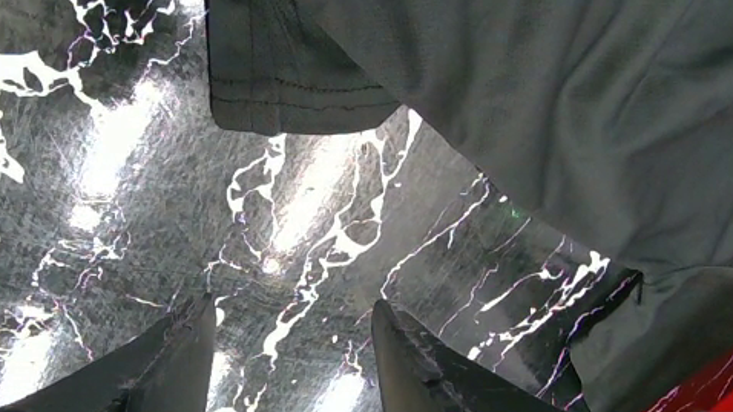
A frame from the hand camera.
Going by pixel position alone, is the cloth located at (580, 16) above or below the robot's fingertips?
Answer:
Above
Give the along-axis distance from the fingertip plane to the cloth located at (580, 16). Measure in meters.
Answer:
Around 0.14 m
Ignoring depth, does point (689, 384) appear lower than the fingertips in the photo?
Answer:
Yes
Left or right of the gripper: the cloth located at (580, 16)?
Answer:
Right
